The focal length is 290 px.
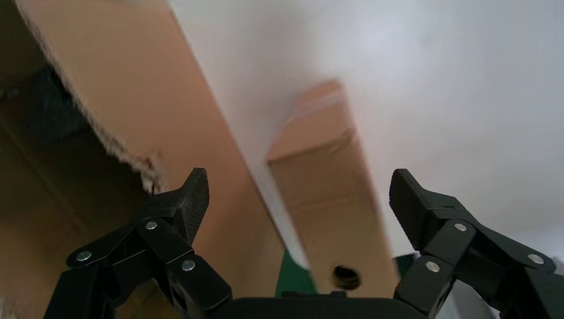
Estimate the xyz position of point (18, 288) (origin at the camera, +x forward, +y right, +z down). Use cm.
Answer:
(37.7, -34.7, 16.5)

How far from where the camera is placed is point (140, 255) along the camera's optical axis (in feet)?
0.328

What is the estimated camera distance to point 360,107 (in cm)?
37.3

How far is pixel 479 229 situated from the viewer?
0.105 metres

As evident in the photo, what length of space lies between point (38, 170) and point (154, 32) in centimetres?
30.8

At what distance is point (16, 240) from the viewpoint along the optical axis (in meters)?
0.390

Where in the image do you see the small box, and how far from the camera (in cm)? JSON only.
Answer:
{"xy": [326, 192], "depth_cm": 15.3}

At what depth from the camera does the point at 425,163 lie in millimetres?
396

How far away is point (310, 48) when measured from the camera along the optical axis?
348 millimetres

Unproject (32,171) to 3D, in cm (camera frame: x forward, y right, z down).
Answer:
(42.9, -37.5, 1.2)

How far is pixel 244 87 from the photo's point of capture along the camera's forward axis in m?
0.380

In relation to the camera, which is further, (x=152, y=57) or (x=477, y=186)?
(x=477, y=186)

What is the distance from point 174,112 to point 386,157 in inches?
11.00

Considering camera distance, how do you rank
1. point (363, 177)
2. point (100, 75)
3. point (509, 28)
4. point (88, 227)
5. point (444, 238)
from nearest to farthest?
point (444, 238)
point (363, 177)
point (100, 75)
point (509, 28)
point (88, 227)

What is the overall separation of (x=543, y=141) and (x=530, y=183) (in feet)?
0.204

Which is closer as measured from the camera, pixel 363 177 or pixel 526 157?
pixel 363 177

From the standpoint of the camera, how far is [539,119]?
35.1 cm

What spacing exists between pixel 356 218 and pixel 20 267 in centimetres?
46.6
